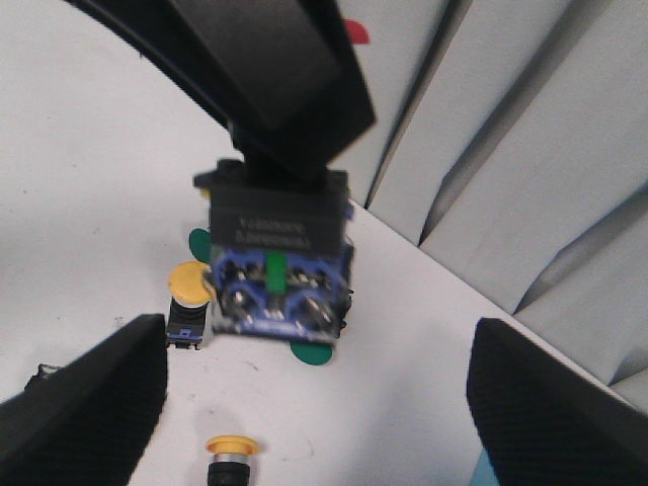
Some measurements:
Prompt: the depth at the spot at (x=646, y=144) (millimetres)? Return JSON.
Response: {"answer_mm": 377}

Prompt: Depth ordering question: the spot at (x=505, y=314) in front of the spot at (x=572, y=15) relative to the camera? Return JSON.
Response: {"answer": false}

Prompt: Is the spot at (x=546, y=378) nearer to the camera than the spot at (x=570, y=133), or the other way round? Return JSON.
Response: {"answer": "spot at (x=546, y=378)"}

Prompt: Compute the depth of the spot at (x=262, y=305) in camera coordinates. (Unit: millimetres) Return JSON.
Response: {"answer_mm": 165}

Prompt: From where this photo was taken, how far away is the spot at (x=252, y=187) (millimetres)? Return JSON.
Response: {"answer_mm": 146}

